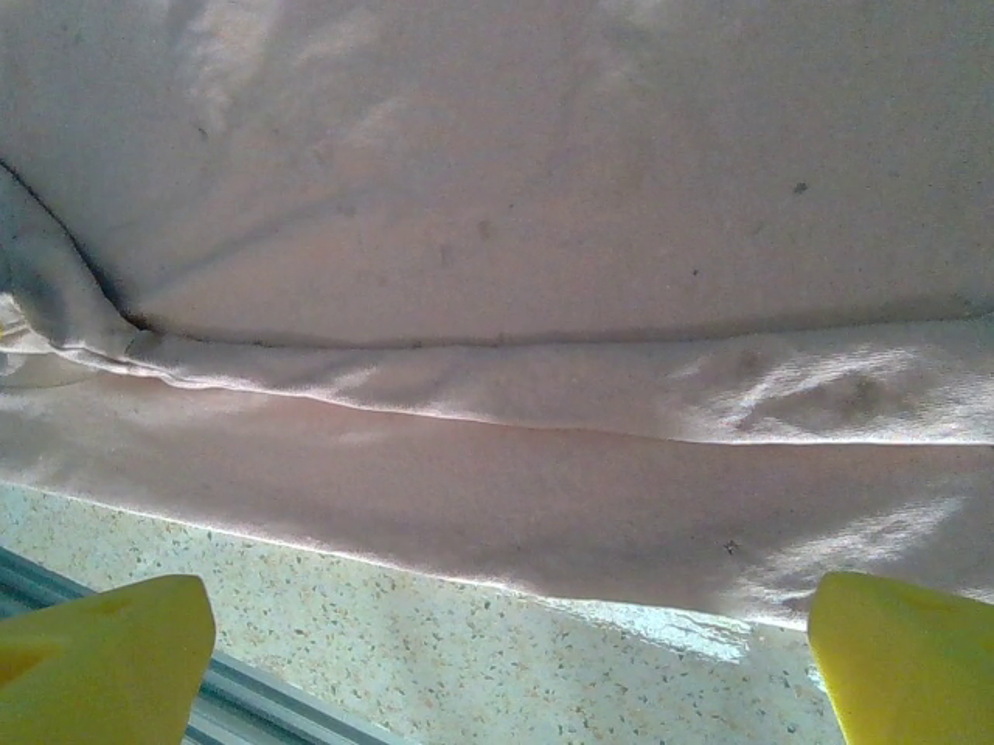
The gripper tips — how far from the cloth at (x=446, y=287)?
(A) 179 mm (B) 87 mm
(A)
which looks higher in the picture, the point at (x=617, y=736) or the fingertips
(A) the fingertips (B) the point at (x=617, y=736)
(A)
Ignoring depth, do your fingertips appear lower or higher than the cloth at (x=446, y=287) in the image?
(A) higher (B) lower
(B)
